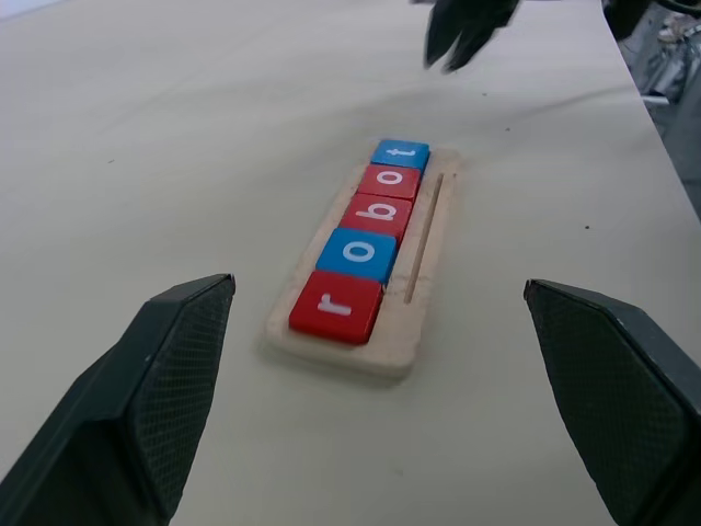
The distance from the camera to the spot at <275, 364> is 163 mm.
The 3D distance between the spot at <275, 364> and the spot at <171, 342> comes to 100 mm.
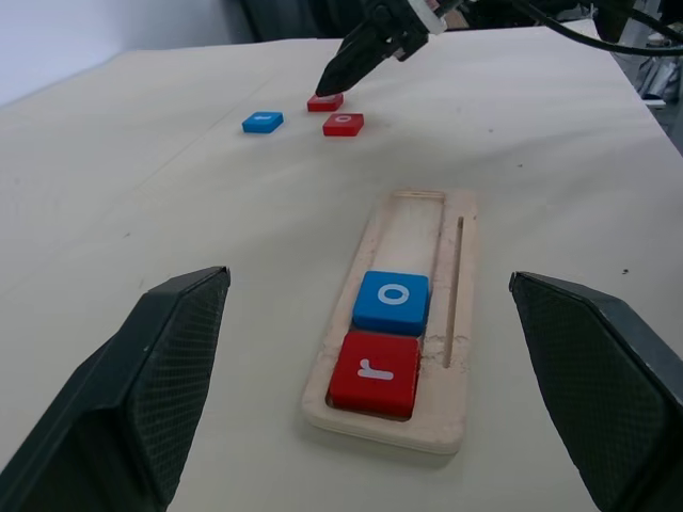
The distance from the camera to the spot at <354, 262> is 220 mm.
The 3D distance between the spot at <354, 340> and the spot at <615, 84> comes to 393 mm.
